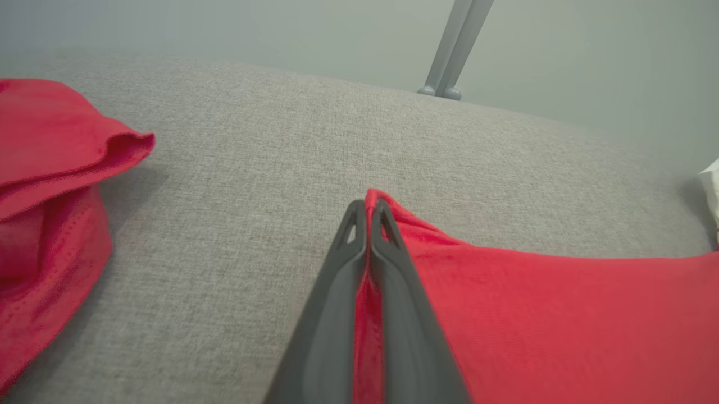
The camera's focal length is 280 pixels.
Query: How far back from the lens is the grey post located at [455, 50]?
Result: about 54.8 centimeters
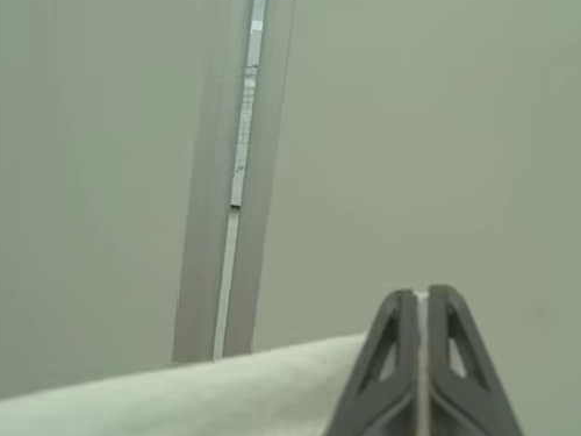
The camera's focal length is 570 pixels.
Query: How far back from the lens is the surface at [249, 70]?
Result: about 62.8 centimeters
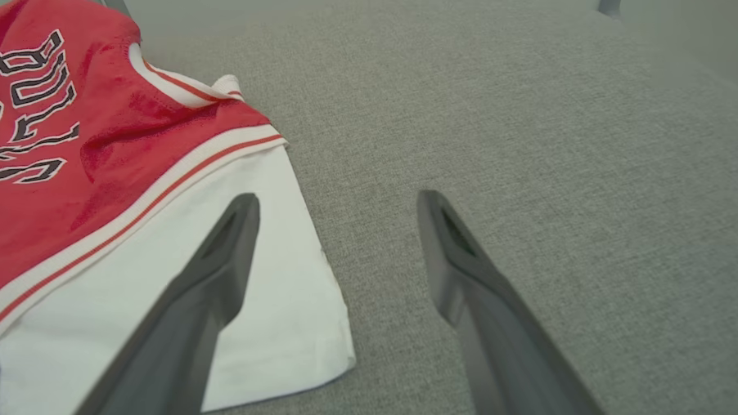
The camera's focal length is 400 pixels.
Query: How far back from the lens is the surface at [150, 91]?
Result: about 21.0 centimeters
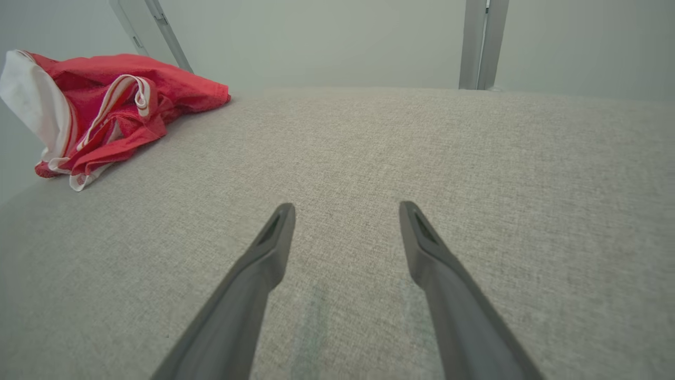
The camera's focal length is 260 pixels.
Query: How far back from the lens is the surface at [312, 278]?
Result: about 13.9 centimeters
